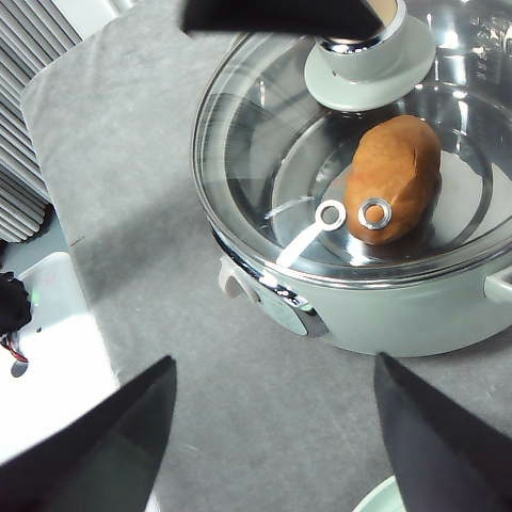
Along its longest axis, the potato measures 0.090 m.
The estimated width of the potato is 0.060 m.
